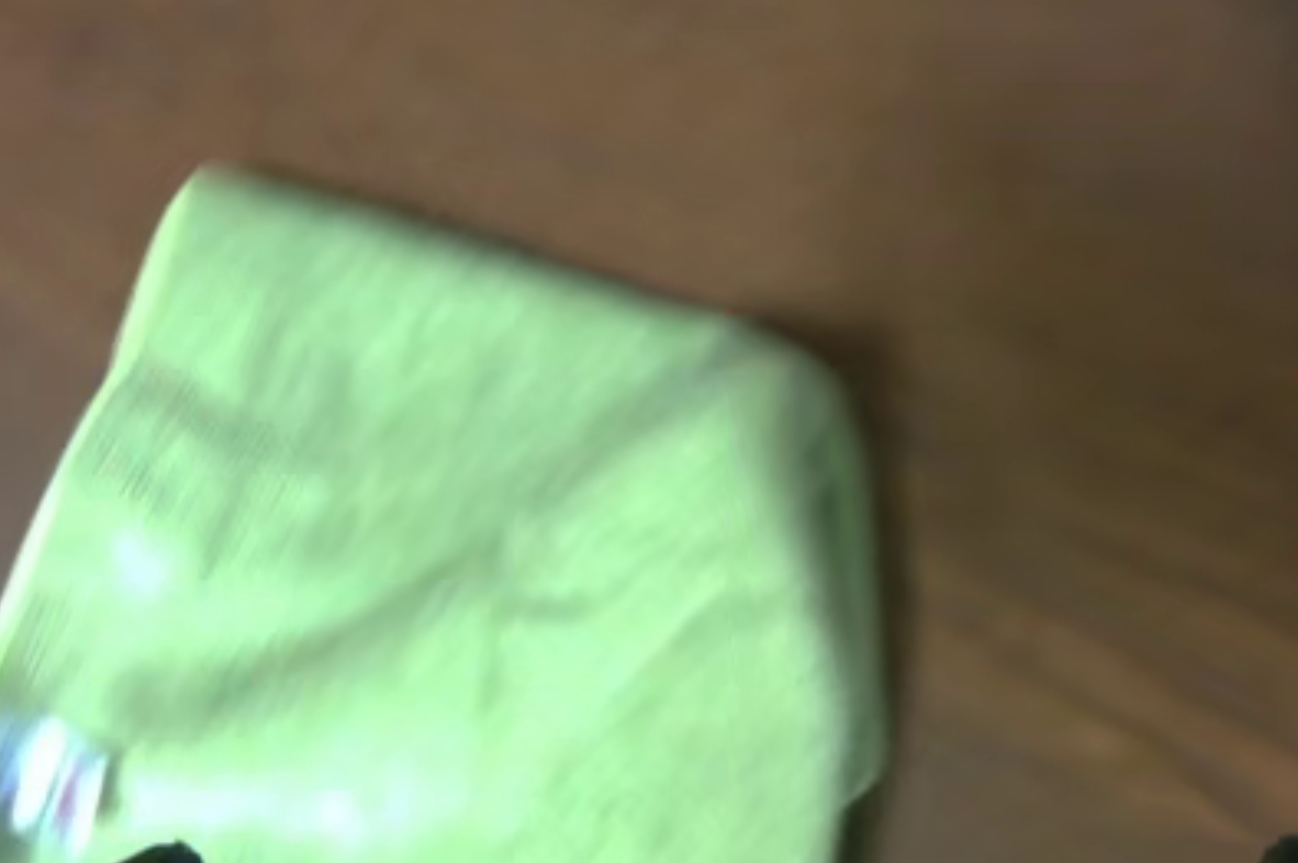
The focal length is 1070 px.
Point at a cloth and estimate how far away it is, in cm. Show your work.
Location: (436, 604)
Edge pixels: (22, 556), (841, 806)
Size in the image = √((841 − 22)² + (806 − 556)²) = 856 px
Real size ≈ 21.1 cm
Depth = focal length × real size / size in the image = 1070 × 21.1 / 856 = 26.4 cm
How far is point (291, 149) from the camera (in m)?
0.267
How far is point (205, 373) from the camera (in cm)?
26.6
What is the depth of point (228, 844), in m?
0.261
